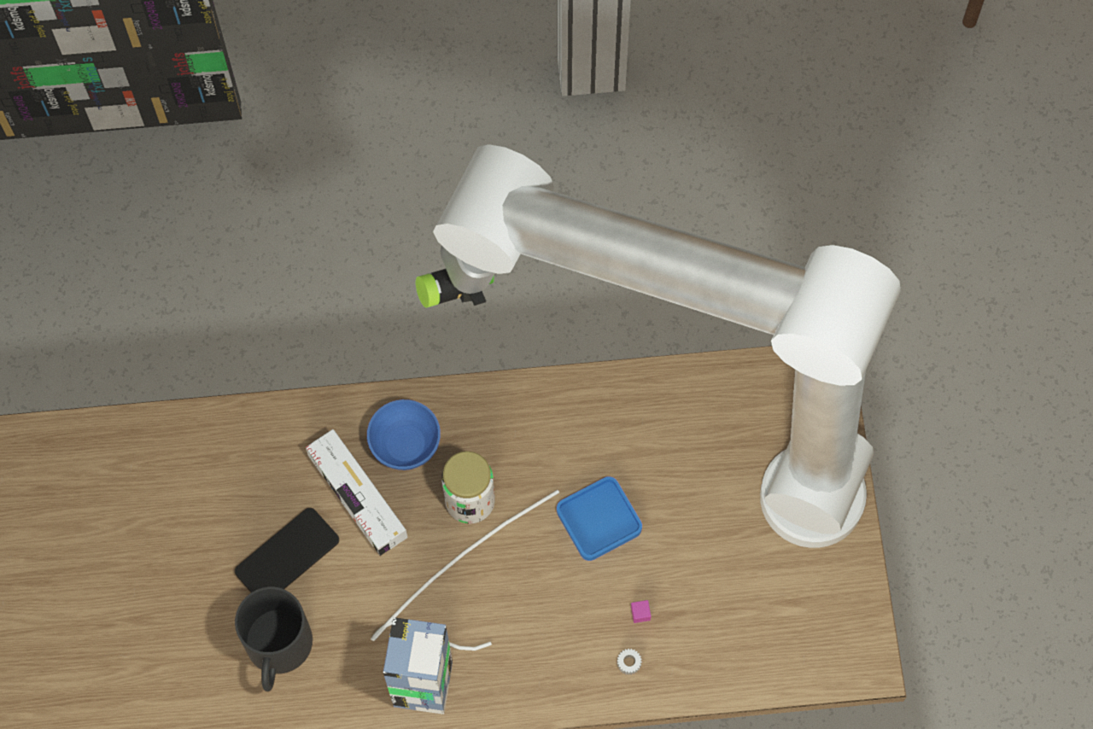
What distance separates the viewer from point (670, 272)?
2.59 m

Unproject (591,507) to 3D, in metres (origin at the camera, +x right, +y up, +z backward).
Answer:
(0.062, -0.198, -3.094)

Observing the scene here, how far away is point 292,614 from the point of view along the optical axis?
304.0cm

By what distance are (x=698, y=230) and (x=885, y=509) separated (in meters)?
0.65

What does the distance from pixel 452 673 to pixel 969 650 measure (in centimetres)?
127.9

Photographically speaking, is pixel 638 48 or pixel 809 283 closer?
pixel 809 283

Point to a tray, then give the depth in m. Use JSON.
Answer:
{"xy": [599, 518], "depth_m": 3.088}

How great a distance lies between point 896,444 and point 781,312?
1.62 meters

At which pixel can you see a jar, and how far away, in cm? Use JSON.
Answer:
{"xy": [468, 487], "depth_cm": 298.0}

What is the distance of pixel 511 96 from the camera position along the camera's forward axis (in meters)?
4.35

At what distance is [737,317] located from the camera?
101.09 inches

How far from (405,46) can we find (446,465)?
1599 mm

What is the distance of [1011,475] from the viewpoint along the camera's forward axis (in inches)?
159.89

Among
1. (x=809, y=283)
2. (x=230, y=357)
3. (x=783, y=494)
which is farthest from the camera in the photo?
(x=230, y=357)

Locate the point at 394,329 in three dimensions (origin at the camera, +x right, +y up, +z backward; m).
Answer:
(-0.283, 0.065, -4.172)

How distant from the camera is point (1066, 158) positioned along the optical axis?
429.5 centimetres

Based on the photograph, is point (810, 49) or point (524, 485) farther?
point (810, 49)

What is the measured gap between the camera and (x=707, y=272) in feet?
8.43

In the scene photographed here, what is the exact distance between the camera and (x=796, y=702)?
299.6 centimetres
